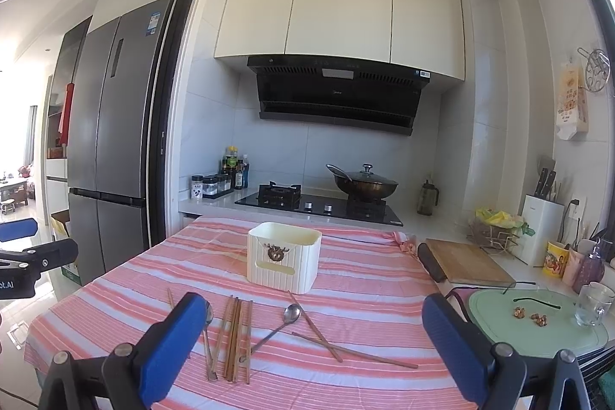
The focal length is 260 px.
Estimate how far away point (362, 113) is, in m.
1.32
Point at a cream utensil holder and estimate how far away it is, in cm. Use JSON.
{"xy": [283, 255], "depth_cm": 57.2}
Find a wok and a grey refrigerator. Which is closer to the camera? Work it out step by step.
Wok: pixel (365, 185), depth ≈ 113.1 cm
Grey refrigerator: pixel (121, 52), depth ≈ 89.5 cm
Compare the depths: 89.5 < 113.1
Closer: grey refrigerator
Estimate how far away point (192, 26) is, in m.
0.83
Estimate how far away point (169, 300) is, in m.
0.48
